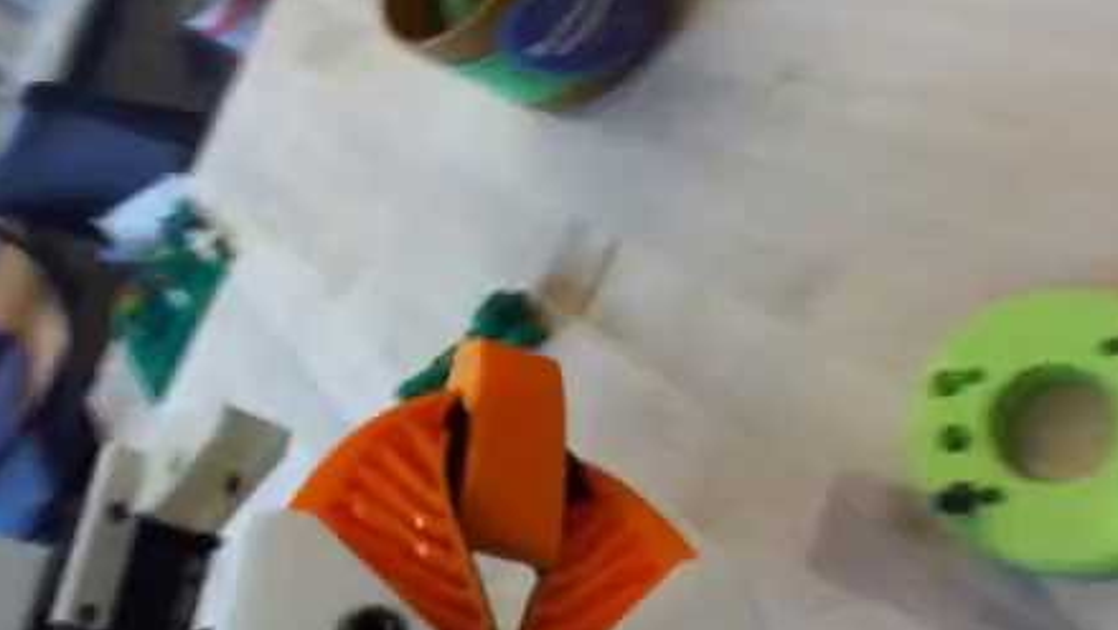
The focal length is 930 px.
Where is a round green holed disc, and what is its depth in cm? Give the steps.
Location: (1104, 522)
Opposite edges: (1077, 290), (1077, 572)
Span in pixels = 572 - 290 = 282 px
Physical span ≈ 8.6 cm
Distance = focal length · physical span / span in pixels = 930 · 8.6 / 282 = 28.4 cm
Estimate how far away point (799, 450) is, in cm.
36.1
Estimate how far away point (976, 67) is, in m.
0.353
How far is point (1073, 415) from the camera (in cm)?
29.2
